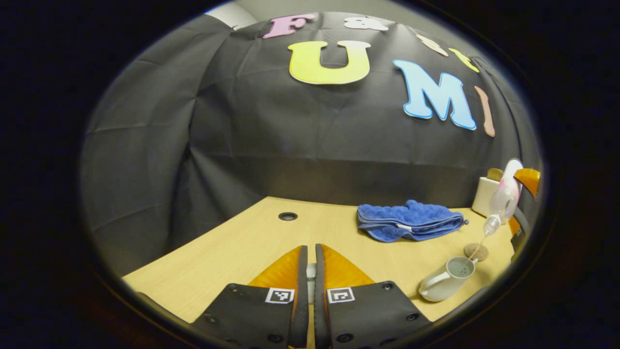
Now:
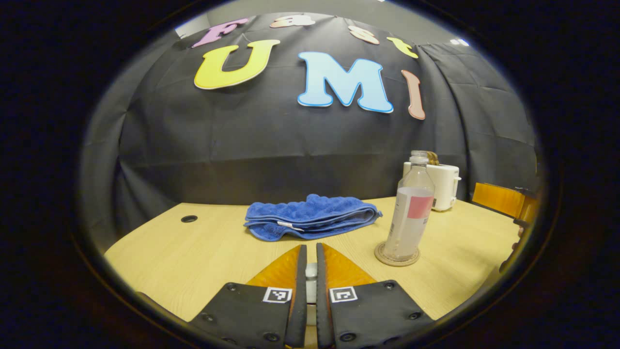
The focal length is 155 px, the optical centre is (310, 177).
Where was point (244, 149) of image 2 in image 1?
[355, 150]
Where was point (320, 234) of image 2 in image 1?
[424, 236]
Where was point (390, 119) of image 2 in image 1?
[473, 136]
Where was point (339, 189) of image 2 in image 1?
[426, 197]
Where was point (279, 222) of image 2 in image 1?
[398, 225]
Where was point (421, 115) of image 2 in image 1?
[493, 133]
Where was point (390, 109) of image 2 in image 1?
[474, 127]
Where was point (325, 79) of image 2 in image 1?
[423, 91]
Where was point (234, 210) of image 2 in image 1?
[335, 209]
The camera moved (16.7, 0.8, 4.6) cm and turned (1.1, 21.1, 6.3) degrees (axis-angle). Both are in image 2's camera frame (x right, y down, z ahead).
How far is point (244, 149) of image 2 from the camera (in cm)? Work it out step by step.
In image 1: (355, 150)
Lens distortion: too large to triangulate
Estimated depth ≈ 47.1 cm
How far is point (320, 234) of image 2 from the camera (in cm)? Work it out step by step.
In image 1: (424, 236)
Lens distortion: too large to triangulate
Estimated depth ≈ 33.4 cm
